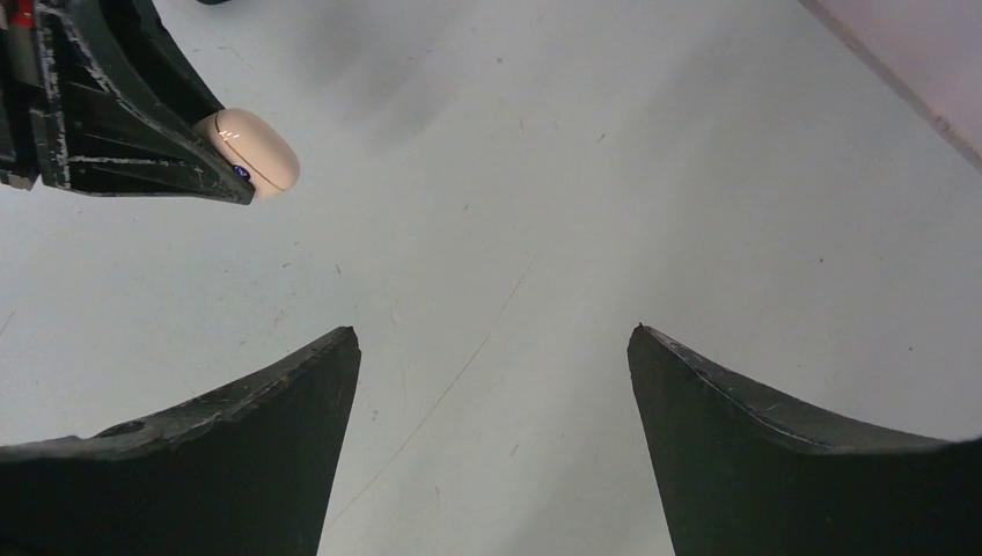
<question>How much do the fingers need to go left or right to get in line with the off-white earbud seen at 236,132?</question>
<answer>Best guess: 5.2 inches to the left.</answer>
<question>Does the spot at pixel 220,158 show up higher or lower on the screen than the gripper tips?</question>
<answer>The spot at pixel 220,158 is higher in the photo.</answer>
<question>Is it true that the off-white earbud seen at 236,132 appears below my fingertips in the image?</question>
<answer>No.</answer>
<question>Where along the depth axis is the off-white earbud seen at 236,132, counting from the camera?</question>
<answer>Around 9.9 inches.</answer>
